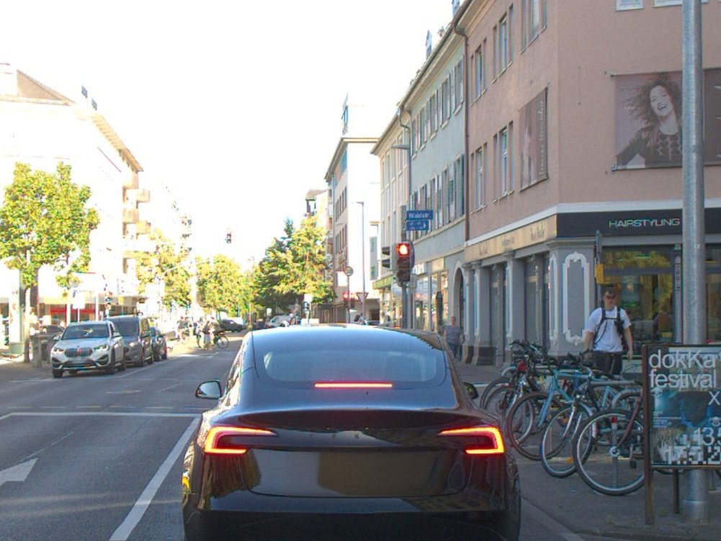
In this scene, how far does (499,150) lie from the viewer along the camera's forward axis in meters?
34.9

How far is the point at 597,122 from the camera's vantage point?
2757 cm

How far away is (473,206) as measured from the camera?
129 ft

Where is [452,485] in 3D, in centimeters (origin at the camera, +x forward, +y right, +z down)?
(570, 45, 100)

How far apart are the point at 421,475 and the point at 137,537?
3221 millimetres

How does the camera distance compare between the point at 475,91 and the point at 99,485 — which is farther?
the point at 475,91

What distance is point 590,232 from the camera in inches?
1079

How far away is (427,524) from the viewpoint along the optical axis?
5.65 meters

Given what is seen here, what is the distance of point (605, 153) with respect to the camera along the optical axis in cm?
2751

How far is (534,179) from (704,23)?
21.6m

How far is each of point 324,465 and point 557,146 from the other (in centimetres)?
2307

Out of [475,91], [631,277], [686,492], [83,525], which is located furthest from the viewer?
[475,91]

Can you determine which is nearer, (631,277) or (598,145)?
(598,145)

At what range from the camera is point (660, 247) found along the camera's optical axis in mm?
27318

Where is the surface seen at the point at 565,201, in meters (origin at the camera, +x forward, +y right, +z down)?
(27.69, 4.82, -1.55)

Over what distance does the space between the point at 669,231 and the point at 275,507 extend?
22700 millimetres

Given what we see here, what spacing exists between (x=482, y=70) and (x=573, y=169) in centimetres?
1152

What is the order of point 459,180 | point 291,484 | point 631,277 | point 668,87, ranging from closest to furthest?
point 291,484 < point 668,87 < point 631,277 < point 459,180

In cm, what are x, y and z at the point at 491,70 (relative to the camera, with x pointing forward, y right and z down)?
(3612, 400, -585)

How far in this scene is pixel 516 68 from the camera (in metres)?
32.5

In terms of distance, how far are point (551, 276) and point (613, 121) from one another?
147 inches

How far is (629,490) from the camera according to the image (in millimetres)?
9992

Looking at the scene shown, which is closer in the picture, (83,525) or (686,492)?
(83,525)
